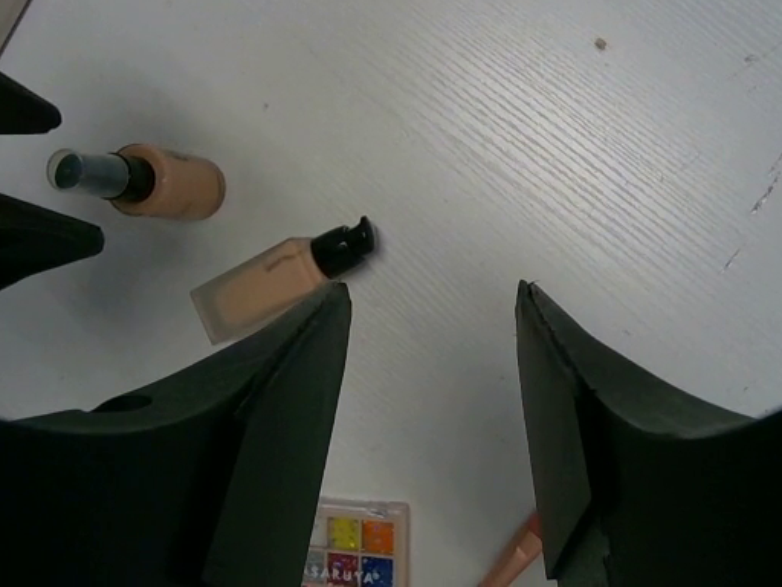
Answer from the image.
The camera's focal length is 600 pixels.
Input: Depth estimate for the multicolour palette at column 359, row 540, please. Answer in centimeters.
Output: 31.9 cm
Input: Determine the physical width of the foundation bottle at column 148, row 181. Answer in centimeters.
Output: 3.6 cm
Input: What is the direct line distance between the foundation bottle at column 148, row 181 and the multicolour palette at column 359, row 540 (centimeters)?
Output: 21.6 cm
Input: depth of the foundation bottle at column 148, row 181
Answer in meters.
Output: 0.289 m
